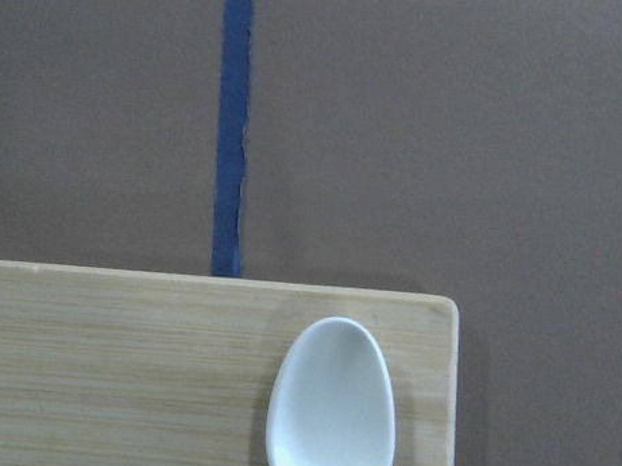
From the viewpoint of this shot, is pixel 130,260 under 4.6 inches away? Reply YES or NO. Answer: NO
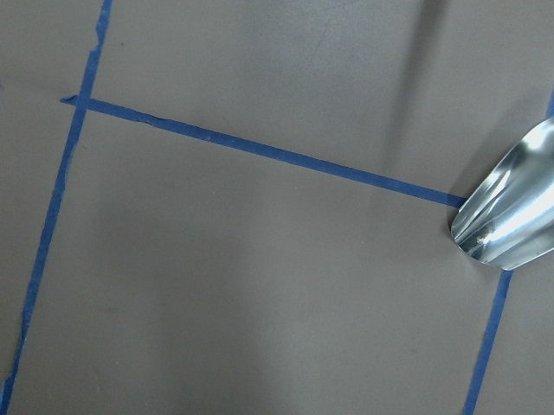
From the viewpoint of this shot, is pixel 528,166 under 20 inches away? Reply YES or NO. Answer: YES
